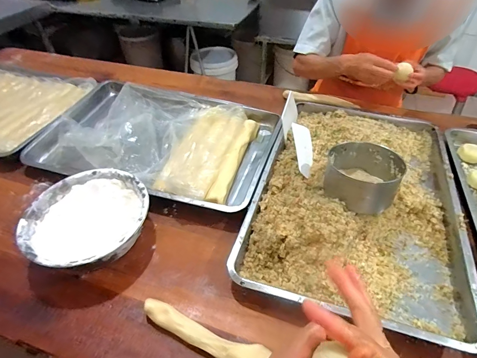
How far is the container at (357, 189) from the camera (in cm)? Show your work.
Edge pixels: (324, 174), (405, 174)
Actual size ~ 16.0 cm
Size in the image = 405 - 324 = 81 px
Focal length ~ 300 px
Distance = focal length * actual size / size in the image = 300 * 16.0 / 81 = 59.3 cm
